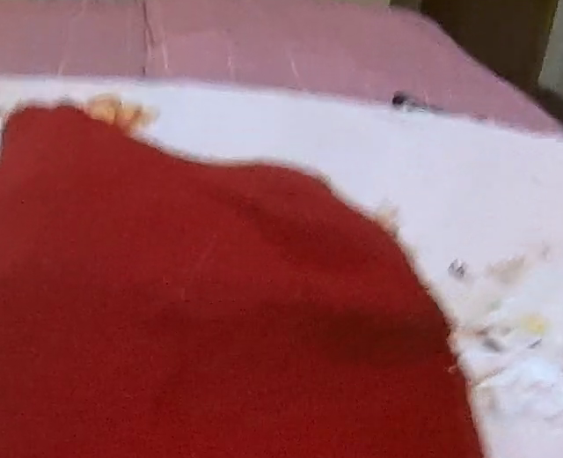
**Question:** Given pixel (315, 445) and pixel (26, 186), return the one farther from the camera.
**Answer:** Pixel (26, 186).

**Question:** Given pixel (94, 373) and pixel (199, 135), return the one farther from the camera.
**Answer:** Pixel (199, 135).

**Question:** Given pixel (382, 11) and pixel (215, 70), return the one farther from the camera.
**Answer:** Pixel (382, 11).

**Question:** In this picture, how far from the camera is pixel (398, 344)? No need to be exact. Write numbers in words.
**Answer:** Eleven inches.

